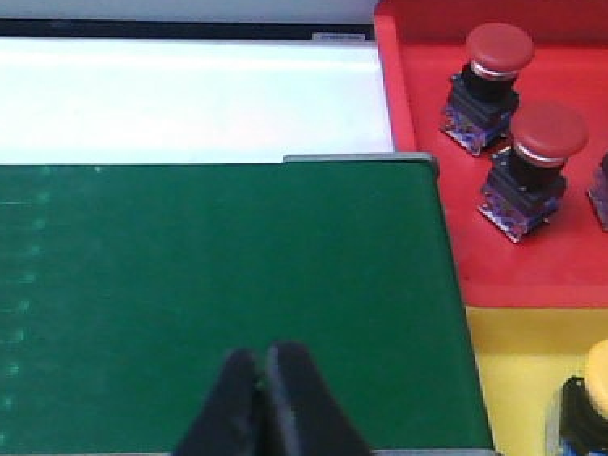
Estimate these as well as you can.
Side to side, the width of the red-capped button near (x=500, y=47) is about 35 millimeters.
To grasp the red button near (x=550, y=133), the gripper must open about 37 millimeters.
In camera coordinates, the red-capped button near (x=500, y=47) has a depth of 444 millimeters.
